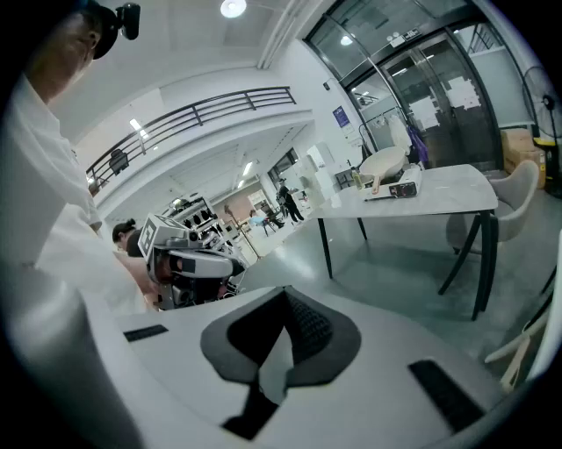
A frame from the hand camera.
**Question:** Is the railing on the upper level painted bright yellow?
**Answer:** No, it is dark.

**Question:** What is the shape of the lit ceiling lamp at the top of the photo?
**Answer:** Round.

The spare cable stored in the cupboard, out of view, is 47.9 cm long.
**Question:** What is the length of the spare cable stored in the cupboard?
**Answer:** The spare cable is 47.9 cm long.

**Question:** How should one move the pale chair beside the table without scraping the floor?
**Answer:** Lift it with both hands.

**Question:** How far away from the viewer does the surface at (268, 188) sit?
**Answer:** 496 cm

